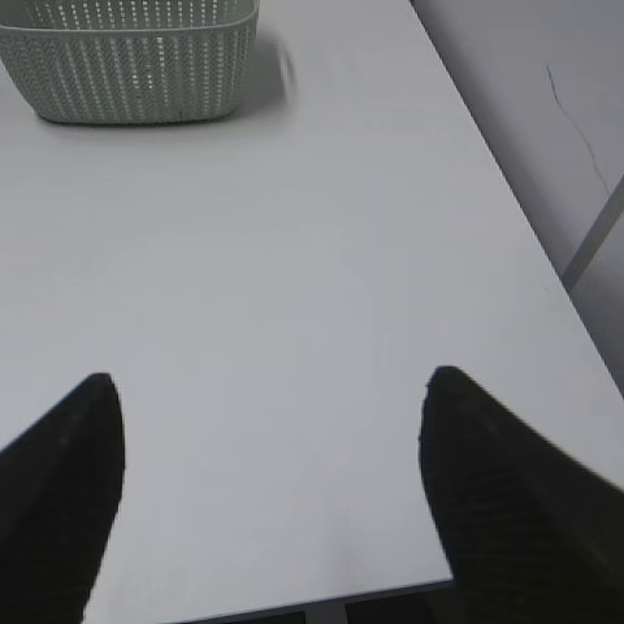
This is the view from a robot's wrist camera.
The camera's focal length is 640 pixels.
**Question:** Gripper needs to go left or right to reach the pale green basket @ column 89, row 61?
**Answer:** left

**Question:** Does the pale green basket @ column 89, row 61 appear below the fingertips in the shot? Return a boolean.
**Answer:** false

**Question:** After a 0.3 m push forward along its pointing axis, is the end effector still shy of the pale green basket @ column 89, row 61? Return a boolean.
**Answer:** true

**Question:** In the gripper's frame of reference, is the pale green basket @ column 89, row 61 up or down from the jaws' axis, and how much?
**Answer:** up 0.032 m

